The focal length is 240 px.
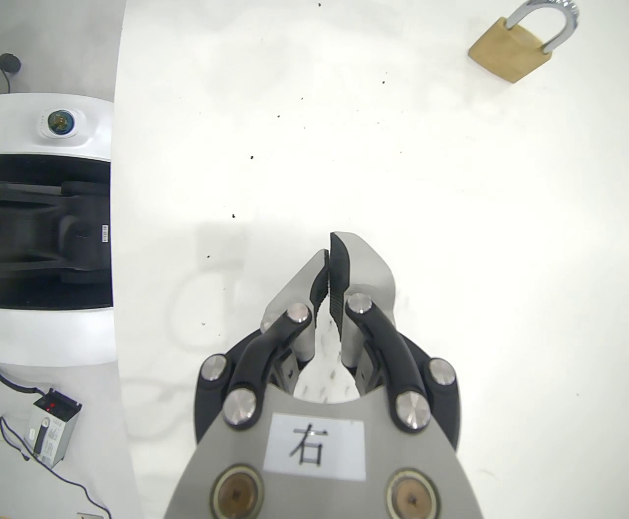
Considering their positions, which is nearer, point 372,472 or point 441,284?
point 372,472

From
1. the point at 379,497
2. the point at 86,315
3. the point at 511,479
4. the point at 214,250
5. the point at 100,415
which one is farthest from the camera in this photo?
the point at 100,415

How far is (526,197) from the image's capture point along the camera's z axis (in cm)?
17.1

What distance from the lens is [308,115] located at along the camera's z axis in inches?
6.14

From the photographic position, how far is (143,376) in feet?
0.510

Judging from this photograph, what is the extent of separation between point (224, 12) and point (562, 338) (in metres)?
0.357

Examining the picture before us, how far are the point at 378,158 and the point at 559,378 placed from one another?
0.782 feet

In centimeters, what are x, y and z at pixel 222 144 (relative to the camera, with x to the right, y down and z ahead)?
(-6.2, -6.8, 15.3)

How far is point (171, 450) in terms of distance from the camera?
0.520 feet

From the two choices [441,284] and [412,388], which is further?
[441,284]

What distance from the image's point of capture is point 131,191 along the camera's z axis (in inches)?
5.92

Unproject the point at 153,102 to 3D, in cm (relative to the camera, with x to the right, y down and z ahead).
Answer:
(-10.9, -9.7, 14.9)

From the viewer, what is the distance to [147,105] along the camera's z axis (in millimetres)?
149

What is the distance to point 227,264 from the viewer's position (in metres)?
0.155

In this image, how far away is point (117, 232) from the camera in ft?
0.496

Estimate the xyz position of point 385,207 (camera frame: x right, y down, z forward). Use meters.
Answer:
(0.048, -0.028, 0.161)

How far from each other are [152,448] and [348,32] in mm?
330

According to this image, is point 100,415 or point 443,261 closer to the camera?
point 443,261

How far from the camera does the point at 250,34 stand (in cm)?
15.1

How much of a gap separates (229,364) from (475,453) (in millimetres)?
231

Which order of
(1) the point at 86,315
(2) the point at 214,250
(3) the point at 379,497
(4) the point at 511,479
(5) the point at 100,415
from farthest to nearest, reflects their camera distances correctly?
(5) the point at 100,415, (1) the point at 86,315, (4) the point at 511,479, (2) the point at 214,250, (3) the point at 379,497

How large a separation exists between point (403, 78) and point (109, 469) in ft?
4.556

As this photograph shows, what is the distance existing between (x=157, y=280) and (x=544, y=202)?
288mm
